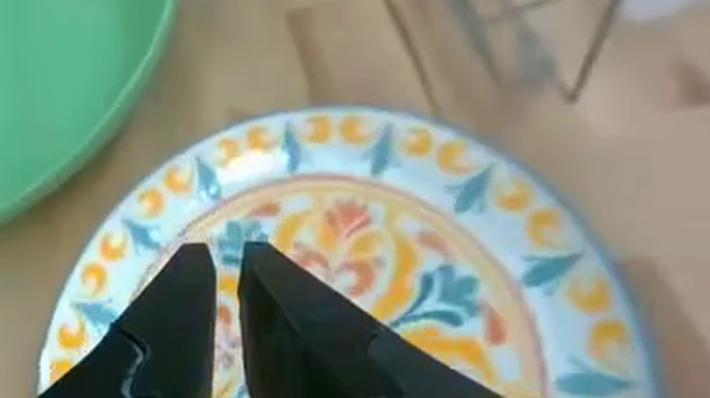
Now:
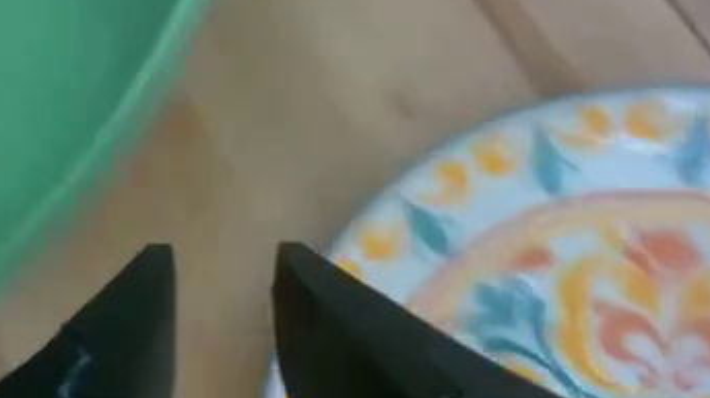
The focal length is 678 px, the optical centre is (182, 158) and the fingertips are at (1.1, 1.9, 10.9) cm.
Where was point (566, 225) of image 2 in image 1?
[294, 192]
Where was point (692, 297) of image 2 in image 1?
[356, 247]
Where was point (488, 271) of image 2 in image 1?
[239, 214]
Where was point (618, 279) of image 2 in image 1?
[315, 230]
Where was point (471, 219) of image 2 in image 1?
[236, 178]
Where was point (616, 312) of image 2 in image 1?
[307, 250]
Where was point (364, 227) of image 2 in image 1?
[169, 170]
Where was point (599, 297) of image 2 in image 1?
[300, 240]
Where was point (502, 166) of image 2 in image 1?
[262, 146]
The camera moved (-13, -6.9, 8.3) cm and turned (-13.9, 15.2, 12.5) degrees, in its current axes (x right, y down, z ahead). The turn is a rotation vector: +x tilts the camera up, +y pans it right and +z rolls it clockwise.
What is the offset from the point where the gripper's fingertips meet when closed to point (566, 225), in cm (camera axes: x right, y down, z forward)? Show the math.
In image 1: (294, 192)
Lens distortion: small
Corrected for the turn = (294, 192) rotated by (13.9, -15.2, -12.5) degrees = (100, 21)
Parallax in x = 100 - 566 = -466 px
Pixels from centre = 100 - 182 = -82 px
Depth = (focal length * move right - pixels from centre * move ahead) / parallax = (678 * (-13) - (-82) * 8.3) / (-466) = (-8814 - (-680.6)) / (-466) = -8133.4 / (-466) = 17.5 cm
Right of the camera = (x - centre x) * depth / focal length = (566 - 182) * 17.5 / 678 = 9.9 cm
Down from the camera = (y - centre y) * depth / focal length = (225 - 158) * 17.5 / 678 = 1.7 cm
Offset = (right, down, depth) - fingertips = (9.9, 1.7, 17.5) - (1.1, 1.9, 10.9) = (8.8, -0.2, 6.6) cm
If I closed now, would that point be between the fingertips? no
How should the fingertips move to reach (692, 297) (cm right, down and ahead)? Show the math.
In image 1: (356, 247)
Lens distortion: small
Corrected for the turn = (356, 247) rotated by (13.9, -15.2, -12.5) degrees = (170, 63)
Parallax in x = 170 - 692 = -522 px
Pixels from centre = 170 - 182 = -12 px
Depth = (focal length * move right - pixels from centre * move ahead) / parallax = (678 * (-13) - (-12) * 8.3) / (-522) = (-8814 - (-99.6)) / (-522) = -8714.4 / (-522) = 16.7 cm
Right of the camera ≈ 12.8 cm
Down from the camera ≈ 3.5 cm
Offset = (right, down, depth) - fingertips = (12.8, 3.5, 16.7) - (1.1, 1.9, 10.9) = (11.7, 1.6, 5.8) cm
If I closed now, would that point be between the fingertips? no
